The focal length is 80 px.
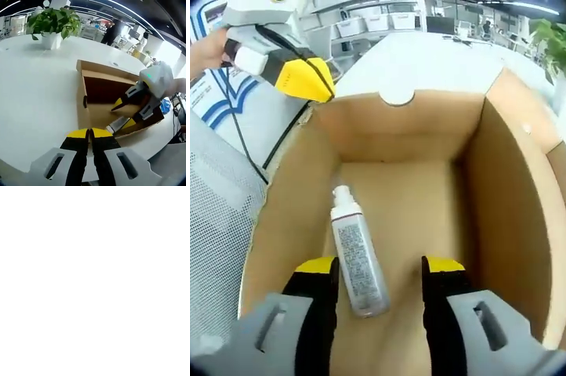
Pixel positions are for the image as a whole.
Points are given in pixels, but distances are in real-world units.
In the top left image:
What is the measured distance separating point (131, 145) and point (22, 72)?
496 millimetres

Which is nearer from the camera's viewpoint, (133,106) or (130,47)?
(133,106)

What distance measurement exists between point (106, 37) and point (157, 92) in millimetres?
2752

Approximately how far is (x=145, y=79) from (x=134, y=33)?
4.108m

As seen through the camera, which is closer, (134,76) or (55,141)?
(55,141)

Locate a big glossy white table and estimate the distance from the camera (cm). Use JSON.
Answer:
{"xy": [21, 89], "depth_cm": 20.4}

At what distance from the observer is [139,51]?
2.190m

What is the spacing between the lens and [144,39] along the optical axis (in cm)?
180.8

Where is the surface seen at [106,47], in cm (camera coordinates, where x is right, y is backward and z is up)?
(16.0, -84.5, 53.1)

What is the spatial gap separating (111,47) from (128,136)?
1010mm

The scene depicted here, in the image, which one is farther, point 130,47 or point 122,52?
point 130,47

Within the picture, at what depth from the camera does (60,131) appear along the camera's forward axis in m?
0.179

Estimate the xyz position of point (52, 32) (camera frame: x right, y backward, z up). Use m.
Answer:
(-0.226, -0.330, 0.347)

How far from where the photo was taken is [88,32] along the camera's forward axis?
2397 mm

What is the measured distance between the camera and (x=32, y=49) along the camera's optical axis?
1.259 ft

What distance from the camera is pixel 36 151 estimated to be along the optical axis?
120 mm

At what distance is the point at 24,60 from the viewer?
297 mm

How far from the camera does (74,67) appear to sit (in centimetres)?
37.3

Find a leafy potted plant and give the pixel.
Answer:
(53, 24)
